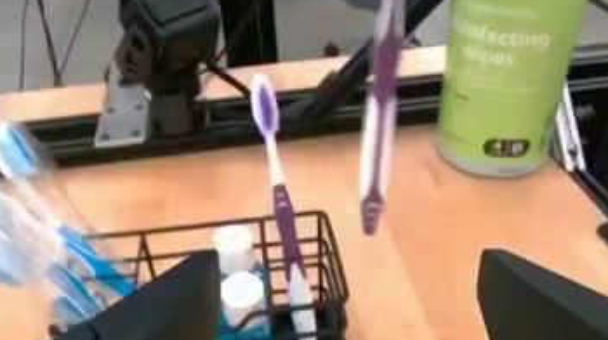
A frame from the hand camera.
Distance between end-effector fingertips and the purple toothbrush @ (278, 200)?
The gap is 9 in.

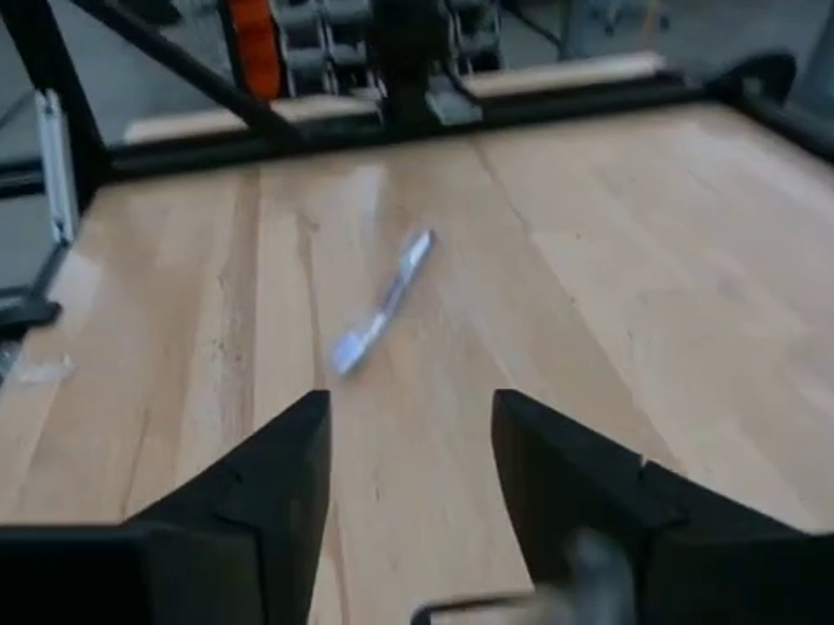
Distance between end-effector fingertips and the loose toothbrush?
The gap is 12 in.

